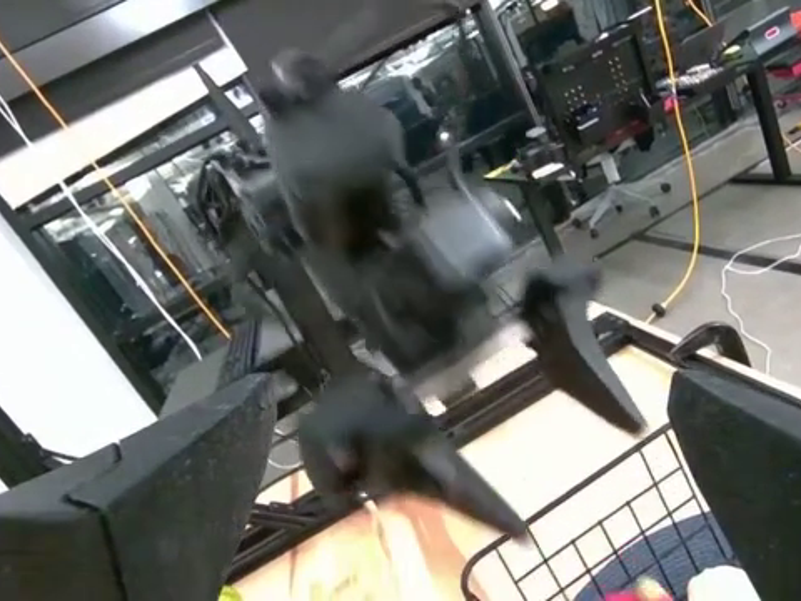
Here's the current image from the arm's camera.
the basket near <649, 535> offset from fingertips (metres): 0.18 to the right; 0.30 down; 0.27 forward
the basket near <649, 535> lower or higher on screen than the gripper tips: lower
